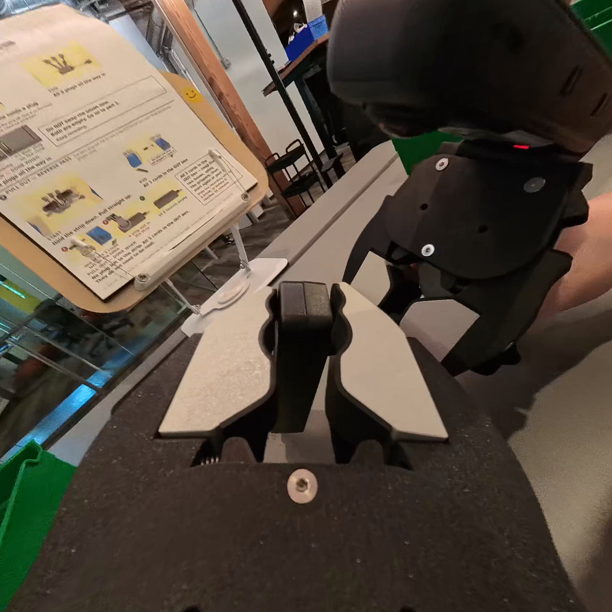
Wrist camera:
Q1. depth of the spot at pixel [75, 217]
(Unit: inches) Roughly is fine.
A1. 13

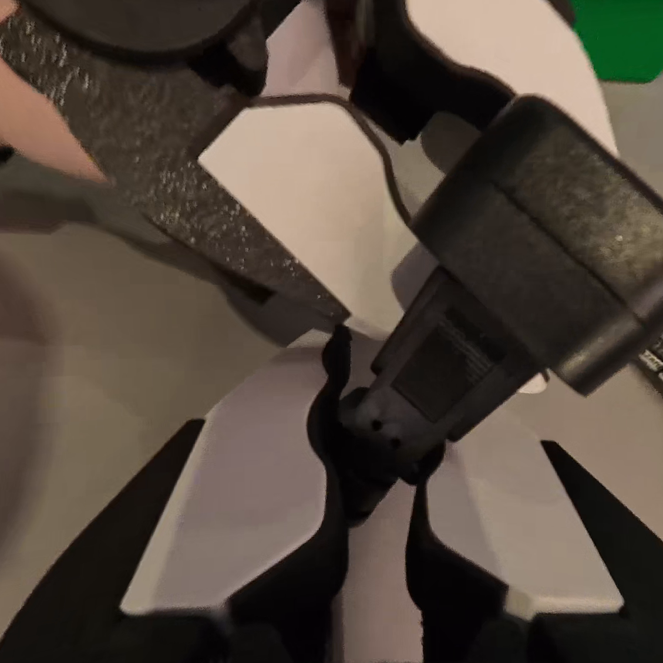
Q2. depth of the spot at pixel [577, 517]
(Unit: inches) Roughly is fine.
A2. 3

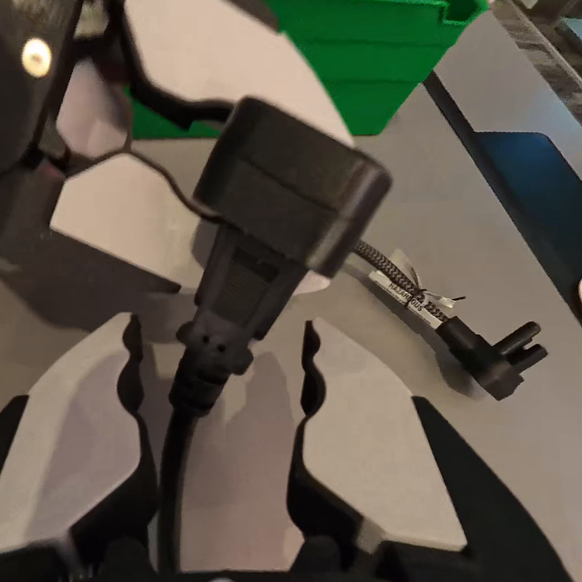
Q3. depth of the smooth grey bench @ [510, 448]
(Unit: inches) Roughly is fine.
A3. 10

